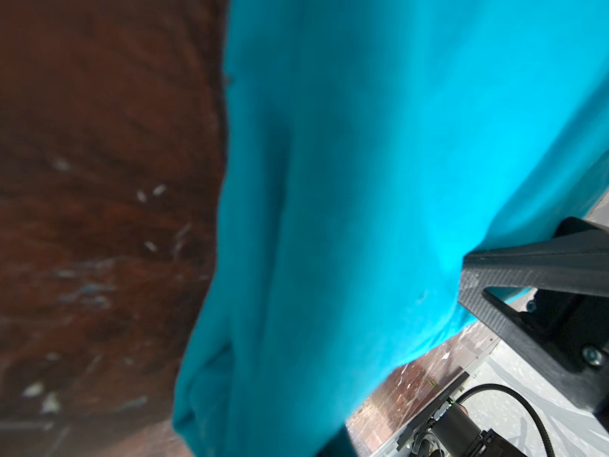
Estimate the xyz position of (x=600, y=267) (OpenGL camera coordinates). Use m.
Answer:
(0.116, -0.014, -0.096)

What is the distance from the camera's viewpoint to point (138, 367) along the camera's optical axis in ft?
0.198

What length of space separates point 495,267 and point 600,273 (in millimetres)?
34

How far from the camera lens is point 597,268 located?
0.096m

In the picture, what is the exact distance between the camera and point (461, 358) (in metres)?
0.366

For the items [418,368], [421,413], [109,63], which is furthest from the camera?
[421,413]

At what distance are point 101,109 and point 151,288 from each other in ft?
0.104

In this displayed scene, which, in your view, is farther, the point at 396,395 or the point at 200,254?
the point at 396,395

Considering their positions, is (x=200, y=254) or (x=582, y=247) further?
(x=582, y=247)

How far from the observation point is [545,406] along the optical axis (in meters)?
0.570

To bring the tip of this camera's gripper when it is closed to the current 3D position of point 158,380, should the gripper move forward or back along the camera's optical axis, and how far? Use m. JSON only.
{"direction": "back", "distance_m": 0.028}

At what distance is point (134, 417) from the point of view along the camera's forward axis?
0.227 ft

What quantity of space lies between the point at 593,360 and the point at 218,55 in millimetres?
172

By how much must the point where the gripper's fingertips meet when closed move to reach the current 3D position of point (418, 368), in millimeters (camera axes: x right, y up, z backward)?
(104, -71, -140)

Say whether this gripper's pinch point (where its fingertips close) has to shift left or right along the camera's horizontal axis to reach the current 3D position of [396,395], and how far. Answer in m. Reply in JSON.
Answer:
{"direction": "right", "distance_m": 0.085}

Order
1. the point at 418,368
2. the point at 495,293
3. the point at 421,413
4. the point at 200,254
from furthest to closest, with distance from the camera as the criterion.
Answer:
the point at 421,413 > the point at 418,368 > the point at 495,293 > the point at 200,254

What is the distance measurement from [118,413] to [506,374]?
84.5 cm

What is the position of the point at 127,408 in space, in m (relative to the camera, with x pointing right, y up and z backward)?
(-0.044, -0.041, -0.065)

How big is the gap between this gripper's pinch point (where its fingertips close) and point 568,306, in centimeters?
12.5

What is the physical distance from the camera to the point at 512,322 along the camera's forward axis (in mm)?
114

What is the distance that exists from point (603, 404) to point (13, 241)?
7.75 inches

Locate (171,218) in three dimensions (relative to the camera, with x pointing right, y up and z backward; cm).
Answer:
(-2.4, 0.2, -4.8)

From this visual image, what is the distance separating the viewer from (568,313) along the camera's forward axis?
11.6 centimetres

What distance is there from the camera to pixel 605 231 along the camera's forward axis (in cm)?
11.0

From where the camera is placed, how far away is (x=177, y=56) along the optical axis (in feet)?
0.122

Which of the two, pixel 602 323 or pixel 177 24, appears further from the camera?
pixel 602 323
